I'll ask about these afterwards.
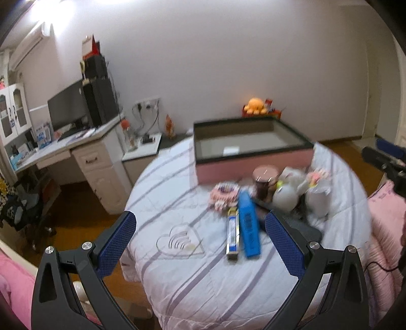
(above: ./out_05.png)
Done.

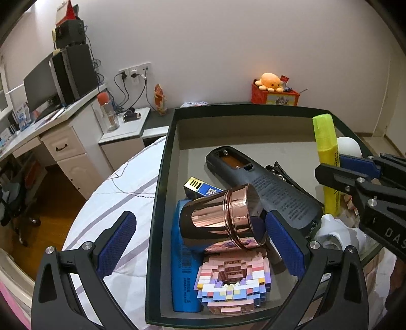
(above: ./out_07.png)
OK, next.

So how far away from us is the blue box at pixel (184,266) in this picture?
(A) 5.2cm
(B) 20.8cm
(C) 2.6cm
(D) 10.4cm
D
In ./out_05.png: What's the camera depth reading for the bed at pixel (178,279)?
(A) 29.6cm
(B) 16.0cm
B
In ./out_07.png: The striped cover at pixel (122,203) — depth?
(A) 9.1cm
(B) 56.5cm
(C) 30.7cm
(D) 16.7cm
D
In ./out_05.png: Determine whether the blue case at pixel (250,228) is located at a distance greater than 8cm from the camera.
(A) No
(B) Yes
B
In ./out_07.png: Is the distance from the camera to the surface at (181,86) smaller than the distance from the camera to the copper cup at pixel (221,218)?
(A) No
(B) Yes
A
